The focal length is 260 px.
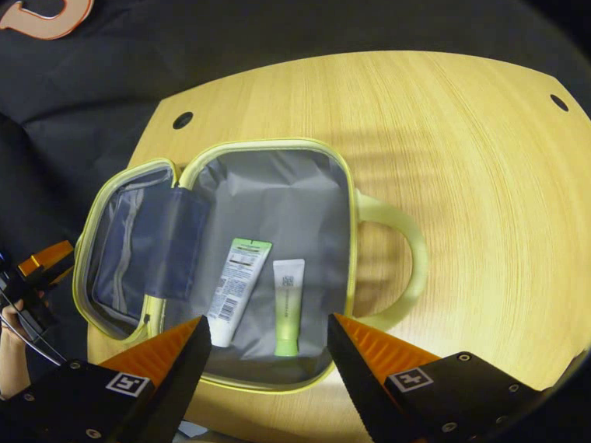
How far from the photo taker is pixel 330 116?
35.8 centimetres

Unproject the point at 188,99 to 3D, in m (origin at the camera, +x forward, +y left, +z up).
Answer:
(0.491, 0.244, 0.331)

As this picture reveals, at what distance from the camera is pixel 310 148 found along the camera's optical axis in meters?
0.264

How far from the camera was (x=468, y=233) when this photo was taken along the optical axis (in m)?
0.249

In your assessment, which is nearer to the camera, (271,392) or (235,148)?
(271,392)

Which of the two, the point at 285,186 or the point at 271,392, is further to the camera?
the point at 285,186

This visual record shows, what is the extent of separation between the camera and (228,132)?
1.338 ft

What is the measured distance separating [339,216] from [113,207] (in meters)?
0.390

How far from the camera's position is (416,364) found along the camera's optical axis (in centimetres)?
8.4

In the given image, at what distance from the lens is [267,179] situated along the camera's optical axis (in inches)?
12.85

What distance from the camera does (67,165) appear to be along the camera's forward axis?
1.742 feet

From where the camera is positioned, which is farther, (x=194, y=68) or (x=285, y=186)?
(x=194, y=68)

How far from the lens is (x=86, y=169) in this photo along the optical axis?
59.9 centimetres

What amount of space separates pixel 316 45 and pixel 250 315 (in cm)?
52.4

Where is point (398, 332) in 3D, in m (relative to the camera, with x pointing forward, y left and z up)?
(0.235, -0.117, -0.136)

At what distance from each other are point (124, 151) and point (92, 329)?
594mm

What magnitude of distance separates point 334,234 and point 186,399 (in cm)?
23.5
